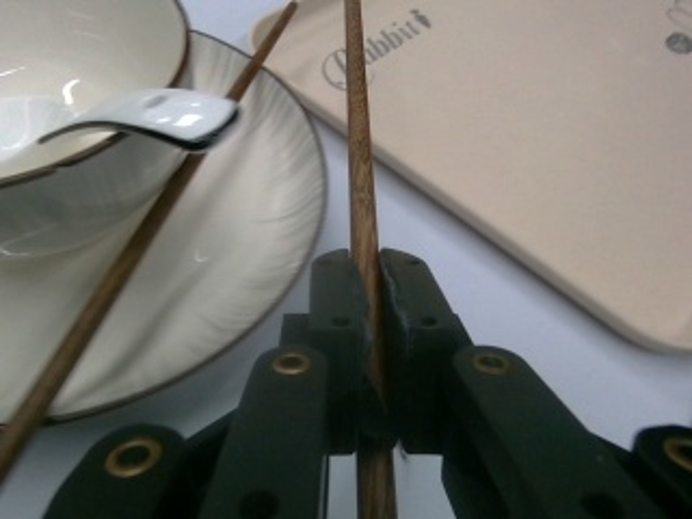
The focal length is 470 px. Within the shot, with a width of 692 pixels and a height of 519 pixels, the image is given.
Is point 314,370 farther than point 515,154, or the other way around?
point 515,154

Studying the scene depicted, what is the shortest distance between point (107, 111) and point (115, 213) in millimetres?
33

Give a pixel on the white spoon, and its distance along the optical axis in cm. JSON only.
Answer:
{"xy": [78, 120], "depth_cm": 11.9}

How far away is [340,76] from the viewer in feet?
0.84

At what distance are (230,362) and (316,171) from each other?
0.08m

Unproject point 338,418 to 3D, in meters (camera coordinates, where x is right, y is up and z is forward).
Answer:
(-0.001, -0.027, 0.078)

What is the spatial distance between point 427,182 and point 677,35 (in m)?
0.27

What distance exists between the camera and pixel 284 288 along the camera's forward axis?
5.86 inches

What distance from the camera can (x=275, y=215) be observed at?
18.7 centimetres

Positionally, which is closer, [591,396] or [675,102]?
[591,396]

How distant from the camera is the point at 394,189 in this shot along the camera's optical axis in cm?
22.3

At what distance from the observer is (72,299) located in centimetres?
16.0

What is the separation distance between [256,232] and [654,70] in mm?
295

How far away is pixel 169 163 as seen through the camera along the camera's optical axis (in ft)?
0.47

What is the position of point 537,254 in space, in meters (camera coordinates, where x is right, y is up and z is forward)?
(0.082, 0.002, 0.206)

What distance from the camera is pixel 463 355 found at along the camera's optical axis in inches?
2.94

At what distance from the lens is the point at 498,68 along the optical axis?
28.7 centimetres

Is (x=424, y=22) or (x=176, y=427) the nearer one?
(x=176, y=427)
